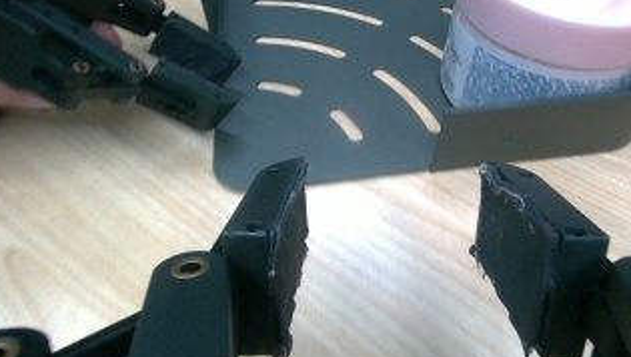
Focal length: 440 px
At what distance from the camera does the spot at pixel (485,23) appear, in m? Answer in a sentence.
Relative to the camera, the spot at pixel (485,23) sits at a depth of 0.177 meters.
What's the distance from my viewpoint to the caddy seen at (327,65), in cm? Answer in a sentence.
From the lens, the caddy seen at (327,65) is about 25.2 centimeters away.
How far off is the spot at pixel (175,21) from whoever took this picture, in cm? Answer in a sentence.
The distance between the lens and the spot at pixel (175,21) is 21.8 centimeters.
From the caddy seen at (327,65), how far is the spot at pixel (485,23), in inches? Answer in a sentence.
The spot at pixel (485,23) lies at a distance from the caddy seen at (327,65) of about 3.9 inches.
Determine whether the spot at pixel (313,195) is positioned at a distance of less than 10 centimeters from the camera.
no
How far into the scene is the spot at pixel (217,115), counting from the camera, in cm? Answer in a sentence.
The spot at pixel (217,115) is at a depth of 20.5 centimeters.
